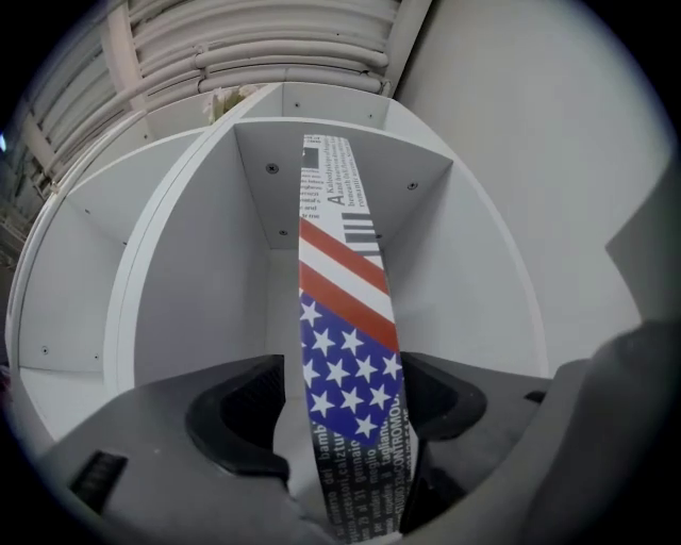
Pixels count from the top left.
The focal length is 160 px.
I want to know how far the white shelf located at (192, 277) is from the camera. -> 9cm
I want to know how far pixel (367, 160) is from the camera. -> 17cm
I want to know how far pixel (253, 165) is from the camera. -> 15cm
I want to know how far pixel (430, 312) is from the camera. -> 21cm
I want to know how far pixel (270, 263) is from the camera. -> 31cm
I want to know how far pixel (360, 165) is from the camera. -> 17cm
Which sits closer to the camera, pixel (322, 158) or pixel (470, 303), in this frame? -> pixel (322, 158)
How far is the white shelf located at (192, 277) away from pixel (270, 263)? -> 23cm
